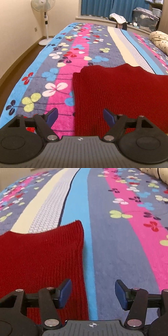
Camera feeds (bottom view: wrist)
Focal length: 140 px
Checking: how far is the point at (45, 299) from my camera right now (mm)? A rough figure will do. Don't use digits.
Eighty-one millimetres
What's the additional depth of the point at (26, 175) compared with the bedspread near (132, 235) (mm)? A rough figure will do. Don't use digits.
One thousand three hundred fifty-eight millimetres
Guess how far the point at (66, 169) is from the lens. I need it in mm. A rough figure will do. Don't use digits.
One thousand one hundred eighty-one millimetres
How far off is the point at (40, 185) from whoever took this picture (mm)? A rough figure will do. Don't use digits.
Eight hundred seventy-one millimetres
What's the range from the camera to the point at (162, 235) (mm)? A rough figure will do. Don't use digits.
Three hundred forty-six millimetres
